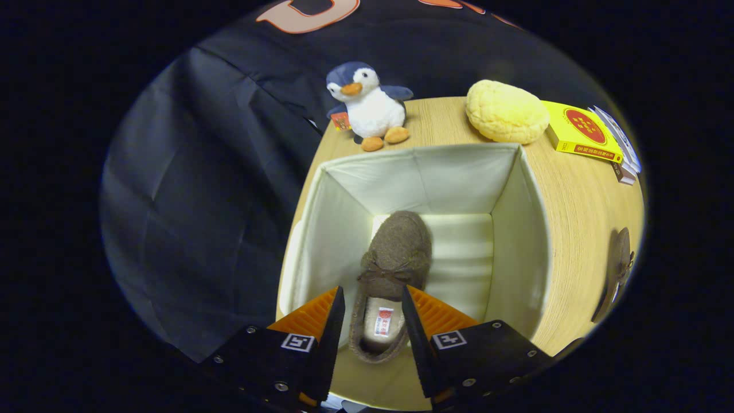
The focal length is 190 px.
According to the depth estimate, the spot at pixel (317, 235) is 17 cm from the camera.
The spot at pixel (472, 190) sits 19 cm from the camera.
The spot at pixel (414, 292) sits 13 cm from the camera.
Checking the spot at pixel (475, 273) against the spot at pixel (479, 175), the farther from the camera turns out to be the spot at pixel (475, 273).
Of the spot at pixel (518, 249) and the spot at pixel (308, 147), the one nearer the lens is the spot at pixel (518, 249).
